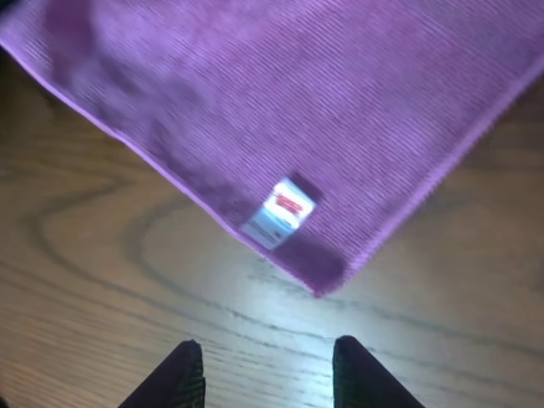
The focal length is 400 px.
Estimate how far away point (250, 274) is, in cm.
22.9
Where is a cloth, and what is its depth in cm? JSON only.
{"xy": [336, 94], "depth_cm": 19.4}
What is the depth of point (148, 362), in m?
0.27
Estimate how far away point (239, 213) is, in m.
0.22
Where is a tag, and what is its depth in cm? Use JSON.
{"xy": [286, 208], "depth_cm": 20.9}
